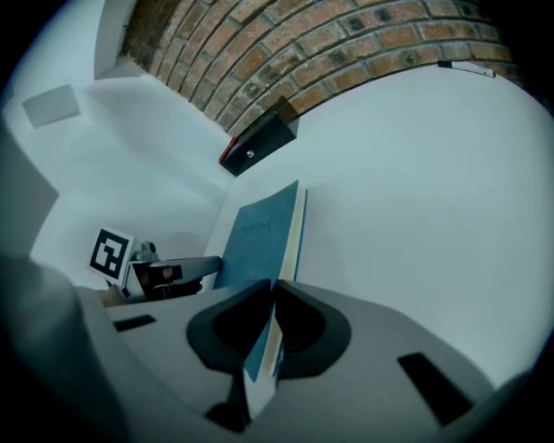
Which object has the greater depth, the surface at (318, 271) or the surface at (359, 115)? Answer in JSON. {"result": "surface at (359, 115)"}
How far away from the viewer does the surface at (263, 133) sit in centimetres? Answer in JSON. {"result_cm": 27.5}
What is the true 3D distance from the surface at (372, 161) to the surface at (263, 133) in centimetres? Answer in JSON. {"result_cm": 24.5}
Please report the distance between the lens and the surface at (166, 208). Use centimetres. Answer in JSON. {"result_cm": 29.0}
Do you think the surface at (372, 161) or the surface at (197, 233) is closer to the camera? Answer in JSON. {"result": "surface at (372, 161)"}
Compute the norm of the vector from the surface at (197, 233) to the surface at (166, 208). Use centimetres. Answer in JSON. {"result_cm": 11.0}
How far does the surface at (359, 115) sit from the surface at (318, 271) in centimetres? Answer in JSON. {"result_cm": 25.4}
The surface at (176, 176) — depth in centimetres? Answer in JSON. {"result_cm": 30.9}
